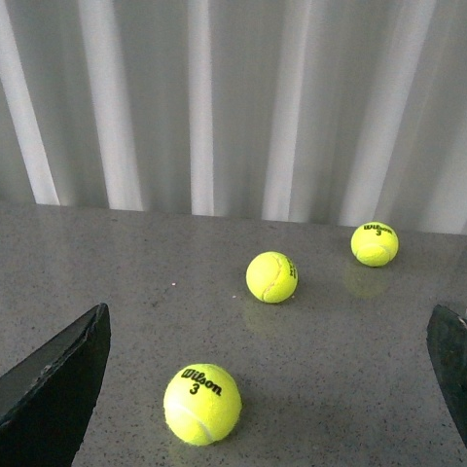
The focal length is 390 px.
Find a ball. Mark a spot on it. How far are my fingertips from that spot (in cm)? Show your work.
Where the fingertips would meet: at (264, 321), depth ≈ 10.2 cm
Ball: at (201, 399), depth ≈ 32.1 cm
Forward = object depth − fingertip depth = 32.1 − 10.2 = 21.9 cm
Right of the fingertips ≈ -3.2 cm
Down from the fingertips ≈ 11.1 cm
Total distance = √(forward² + right² + down²) = √(21.9² + (-3.2)² + 11.1²) = 24.8 cm
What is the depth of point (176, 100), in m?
0.62
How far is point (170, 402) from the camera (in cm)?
32.5
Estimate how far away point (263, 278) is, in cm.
48.7
